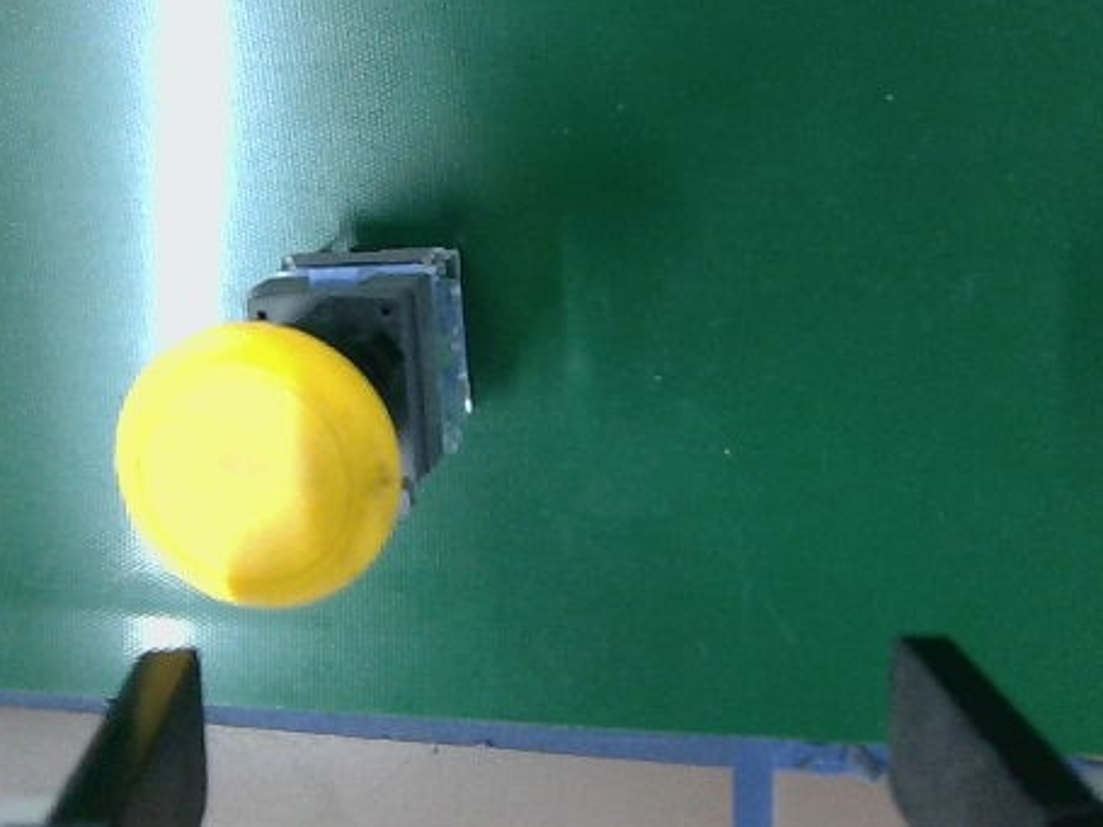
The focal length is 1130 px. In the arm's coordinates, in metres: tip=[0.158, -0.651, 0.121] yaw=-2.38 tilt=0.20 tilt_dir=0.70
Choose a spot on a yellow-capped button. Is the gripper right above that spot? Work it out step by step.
Yellow-capped button: pixel (260, 471)
Where the gripper would land: (575, 538)
Error right in the picture ≈ -0.035 m
Error up in the picture ≈ 0.031 m
Picture right, in the arm's axes = (cos(yaw), sin(yaw)) = (cos(-2.38), sin(-2.38)) = (-0.724, -0.690)
Picture up, in the arm's axes = (-sin(yaw), cos(yaw)) = (0.690, -0.724)
Move = error right × picture right + error up × picture up = -0.035 × (-0.724, -0.690) + 0.031 × (0.690, -0.724) = (0.047, 0.002) m
Goal = tip + move = (0.158, -0.651) + (0.047, 0.002) = (0.205, -0.649) m
Distance to move = √(0.047² + 0.002²) = 0.047 m
Lined up (within 0.02 m)? 0.047 ≥ 0.02, so no
